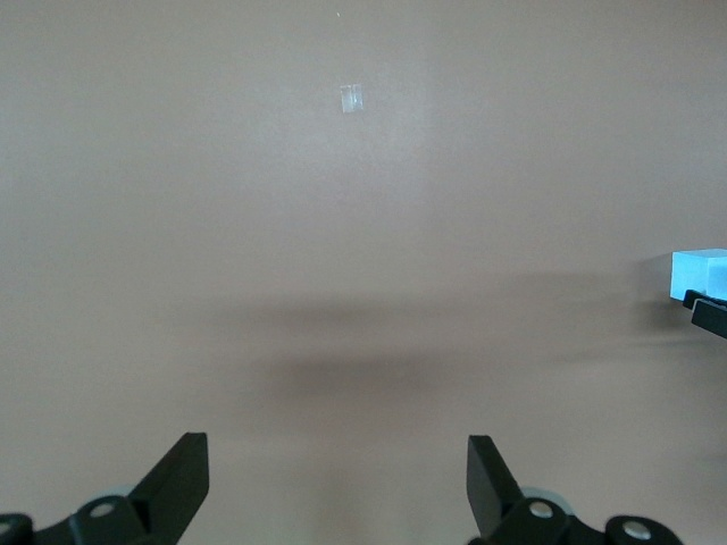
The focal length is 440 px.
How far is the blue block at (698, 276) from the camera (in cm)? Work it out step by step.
Actual size ≈ 5.1 cm
Edge pixels: (698, 250), (698, 291)
Size in pixels = 291 - 250 = 41 px
Distance from the camera = focal length * actual size / size in pixels = 440 * 5.1 / 41 = 54.7 cm
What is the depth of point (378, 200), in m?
0.528
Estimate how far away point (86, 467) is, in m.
0.578
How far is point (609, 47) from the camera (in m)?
0.502
